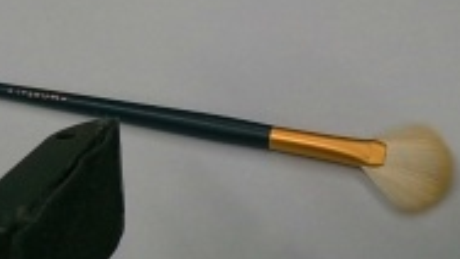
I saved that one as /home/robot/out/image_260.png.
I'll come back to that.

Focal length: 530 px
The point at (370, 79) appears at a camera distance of 18.4 cm.
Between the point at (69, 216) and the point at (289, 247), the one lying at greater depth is the point at (289, 247).
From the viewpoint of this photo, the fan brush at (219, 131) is 17.4 cm away.
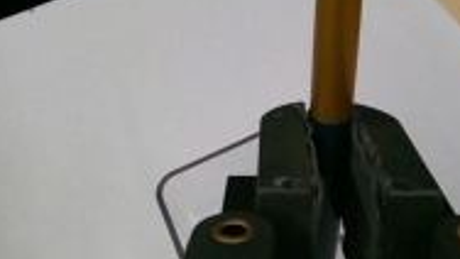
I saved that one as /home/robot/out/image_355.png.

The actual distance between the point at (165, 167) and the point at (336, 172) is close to 21.3 cm.
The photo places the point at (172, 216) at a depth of 17.0 cm.
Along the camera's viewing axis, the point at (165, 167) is 30.0 cm out.
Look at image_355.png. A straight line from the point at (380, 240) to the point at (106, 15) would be 33.0 cm long.
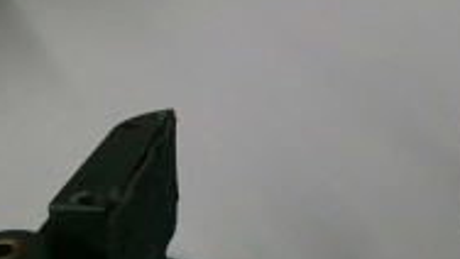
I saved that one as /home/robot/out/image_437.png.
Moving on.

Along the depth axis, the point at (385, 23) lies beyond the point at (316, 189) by 4.1 cm.
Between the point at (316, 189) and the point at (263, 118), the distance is 4.3 cm.
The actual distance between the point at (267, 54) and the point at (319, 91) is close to 3.5 cm.
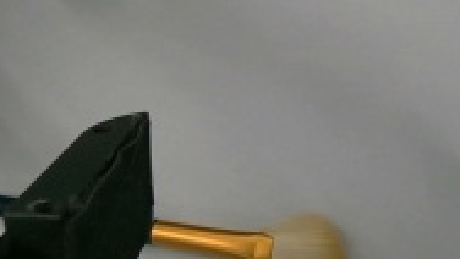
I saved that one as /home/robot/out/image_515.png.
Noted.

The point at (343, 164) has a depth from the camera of 16.7 cm.
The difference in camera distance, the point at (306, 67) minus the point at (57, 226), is 12.1 cm.
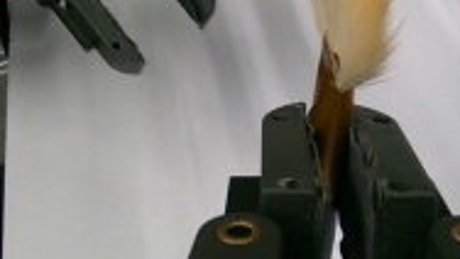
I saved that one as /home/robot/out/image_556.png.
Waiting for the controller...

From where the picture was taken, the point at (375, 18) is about 7.5 cm away.
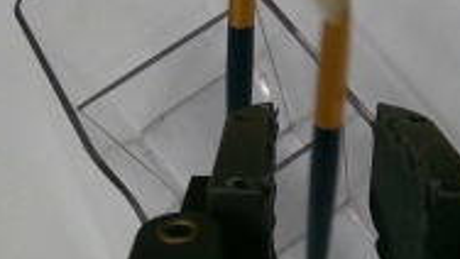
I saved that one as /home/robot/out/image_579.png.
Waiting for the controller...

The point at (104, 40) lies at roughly 18.0 cm from the camera.
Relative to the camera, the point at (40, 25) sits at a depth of 16.2 cm.
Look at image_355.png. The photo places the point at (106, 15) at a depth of 37.2 cm.
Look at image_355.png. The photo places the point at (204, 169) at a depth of 17.6 cm.
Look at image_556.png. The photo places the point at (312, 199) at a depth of 7.5 cm.
